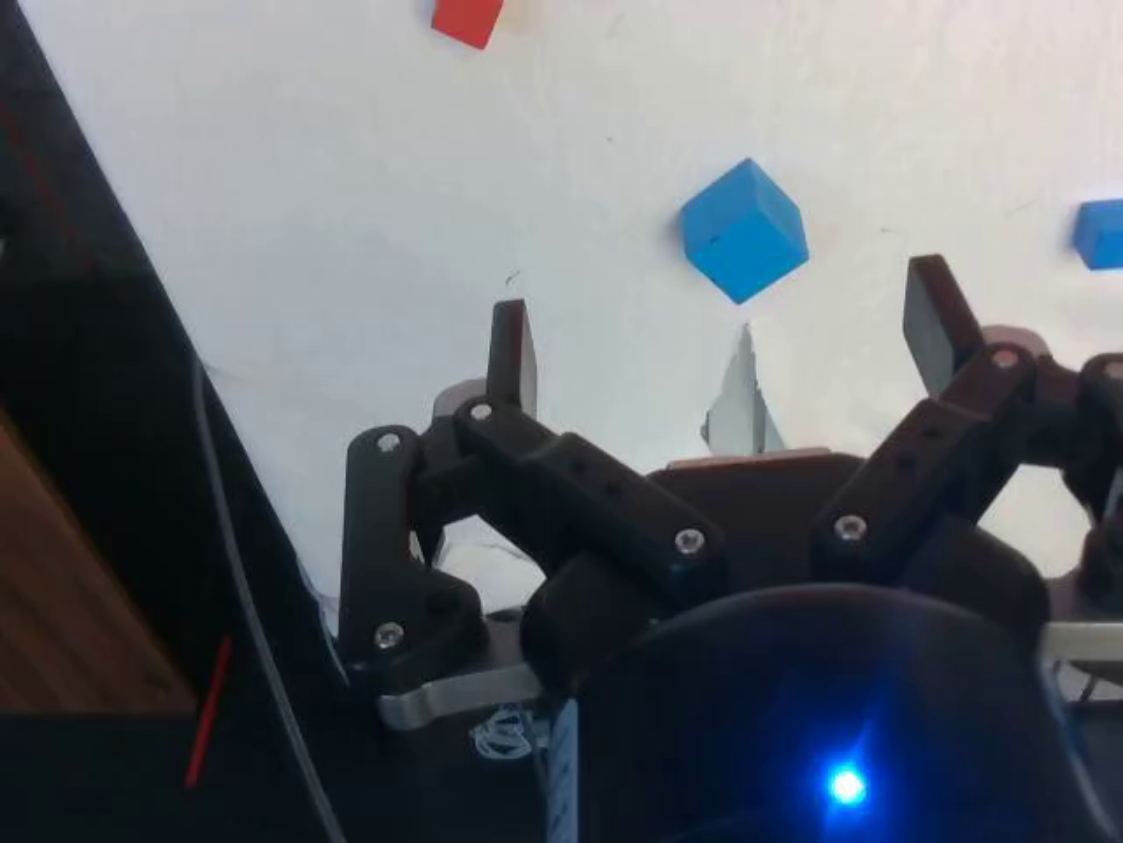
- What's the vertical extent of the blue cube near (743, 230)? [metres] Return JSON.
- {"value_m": 0.053}
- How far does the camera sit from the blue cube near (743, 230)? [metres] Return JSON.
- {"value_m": 0.575}
